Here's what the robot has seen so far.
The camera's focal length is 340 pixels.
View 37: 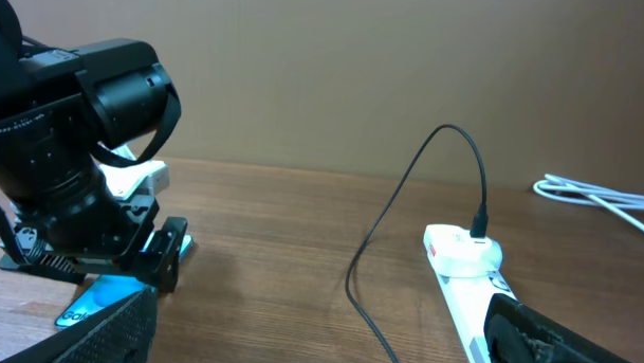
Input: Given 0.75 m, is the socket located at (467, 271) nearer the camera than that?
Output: yes
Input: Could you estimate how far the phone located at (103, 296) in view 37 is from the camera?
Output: 0.328 m
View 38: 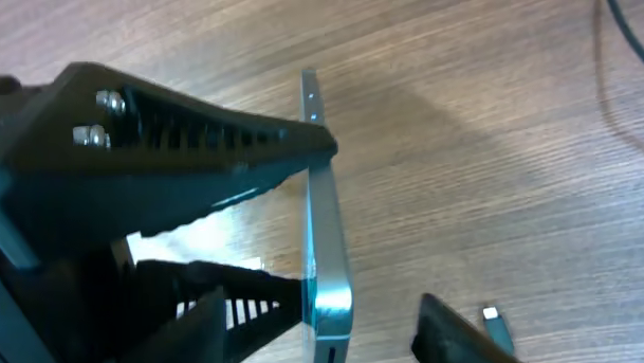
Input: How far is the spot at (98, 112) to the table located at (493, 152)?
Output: 0.232 m
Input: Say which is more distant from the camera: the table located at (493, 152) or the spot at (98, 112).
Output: the table located at (493, 152)
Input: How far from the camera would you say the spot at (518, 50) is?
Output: 0.239 m
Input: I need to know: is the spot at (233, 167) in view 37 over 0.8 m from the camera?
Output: no
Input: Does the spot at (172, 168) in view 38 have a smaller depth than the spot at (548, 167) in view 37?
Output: yes
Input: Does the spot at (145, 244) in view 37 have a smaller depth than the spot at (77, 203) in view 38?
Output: no
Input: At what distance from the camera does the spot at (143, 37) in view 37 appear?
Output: 0.581 m
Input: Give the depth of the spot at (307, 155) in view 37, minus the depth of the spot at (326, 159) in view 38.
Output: 0.534 m
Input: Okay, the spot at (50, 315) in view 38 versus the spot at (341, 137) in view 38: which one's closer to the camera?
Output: the spot at (50, 315) in view 38
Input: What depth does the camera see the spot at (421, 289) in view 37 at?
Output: 0.371 m
